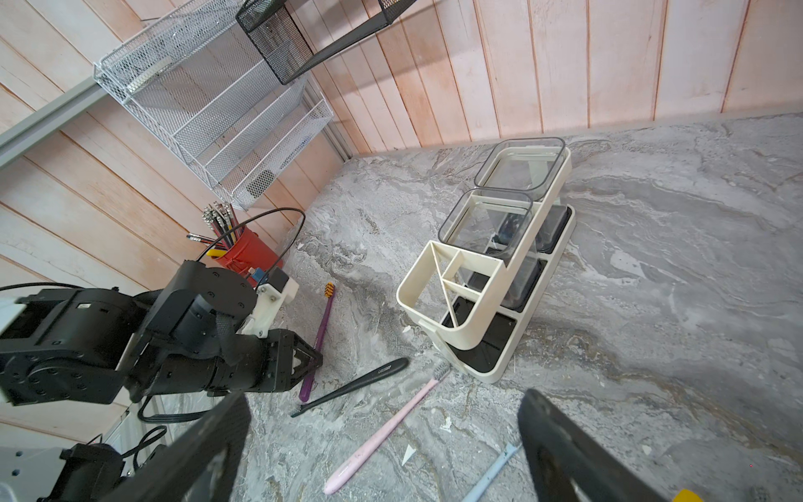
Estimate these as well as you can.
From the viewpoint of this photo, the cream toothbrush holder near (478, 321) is 236 millimeters away.
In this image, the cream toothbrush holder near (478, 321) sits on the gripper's right.
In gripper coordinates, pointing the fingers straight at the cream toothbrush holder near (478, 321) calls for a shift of 77 millimeters to the right and 69 millimeters down.
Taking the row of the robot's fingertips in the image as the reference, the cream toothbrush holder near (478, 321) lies above it.
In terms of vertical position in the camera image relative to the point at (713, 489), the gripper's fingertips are further up.
